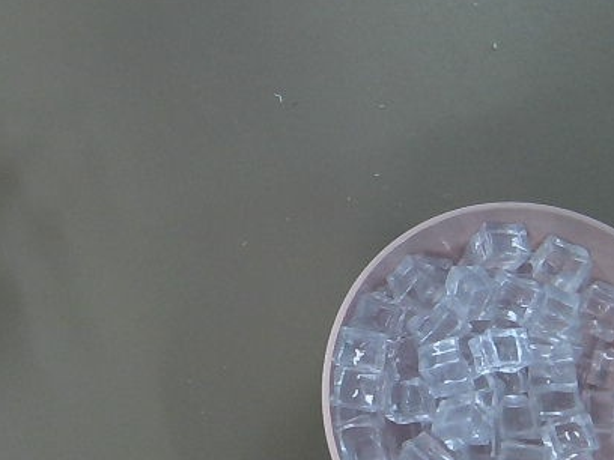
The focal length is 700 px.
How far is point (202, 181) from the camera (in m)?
0.464
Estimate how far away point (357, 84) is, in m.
0.479
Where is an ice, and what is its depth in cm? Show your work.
Position in the image: (560, 260)
Edge pixels: (533, 252), (588, 275)
Size in pixels = √((588 - 533)² + (275 - 252)²) = 60 px
Physical size ≈ 3.1 cm
Depth = focal length · physical size / size in pixels = 700 · 3.1 / 60 = 36.2 cm
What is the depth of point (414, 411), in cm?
36.6
